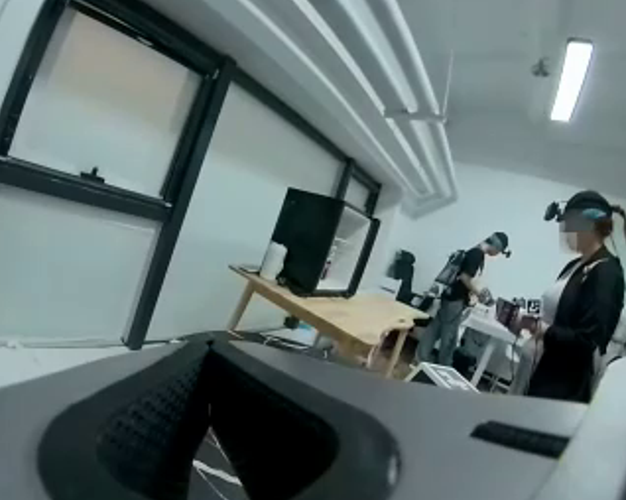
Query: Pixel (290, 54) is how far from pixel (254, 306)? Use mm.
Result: The distance separating pixel (254, 306) and pixel (290, 54) is roughly 1801 mm.
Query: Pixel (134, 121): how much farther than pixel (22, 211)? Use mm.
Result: The distance from the camera to pixel (134, 121) minus the distance to pixel (22, 211) comes out to 301 mm.
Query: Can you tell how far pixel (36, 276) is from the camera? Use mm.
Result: The camera is separated from pixel (36, 276) by 916 mm.
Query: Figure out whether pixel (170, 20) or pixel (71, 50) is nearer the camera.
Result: Of pixel (170, 20) and pixel (71, 50), the one nearer the lens is pixel (71, 50).
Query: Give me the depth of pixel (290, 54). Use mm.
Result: From the look of it, pixel (290, 54) is 1368 mm from the camera.
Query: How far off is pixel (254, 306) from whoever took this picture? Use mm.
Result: Pixel (254, 306) is at a depth of 2353 mm.
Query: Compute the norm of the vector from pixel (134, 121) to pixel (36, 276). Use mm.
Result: The 3D distance between pixel (134, 121) and pixel (36, 276) comes to 852 mm.
